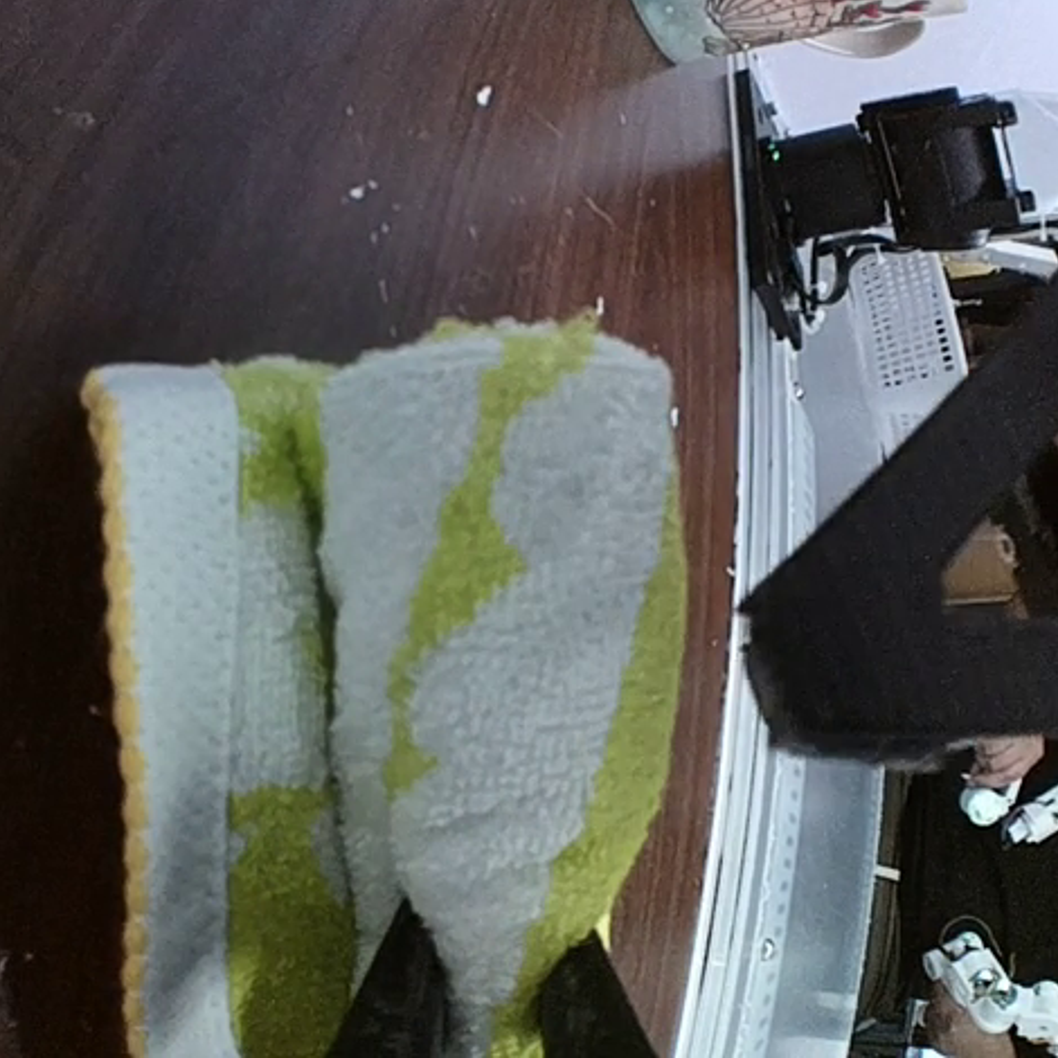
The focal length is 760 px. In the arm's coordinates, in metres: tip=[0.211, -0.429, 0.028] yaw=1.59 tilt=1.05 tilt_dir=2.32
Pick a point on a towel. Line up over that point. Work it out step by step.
Towel: at (397, 568)
Where the gripper would land: (363, 899)
Error right in the picture ≈ -0.029 m, ignoring height (the point only appears right of the landing spot because of the viewpoint)
Error up in the picture ≈ 0.046 m
Picture right, in the arm's axes = (cos(yaw), sin(yaw)) = (cos(1.59), sin(1.59)) = (-0.019, 1.000)
Picture up, in the arm's axes = (-sin(yaw), cos(yaw)) = (-1.000, -0.019)
Move = error right · picture right + error up · picture up = -0.029 · (-0.019, 1.000) + 0.046 · (-1.000, -0.019) = (-0.045, -0.030) m
New position = tip + move = (0.211, -0.429) + (-0.045, -0.030) = (0.166, -0.459) m
Length of the move = √((-0.045)² + (-0.030)²) = 0.054 m
Lined up before the move (within 0.02 m)? 0.054 ≥ 0.02, so no
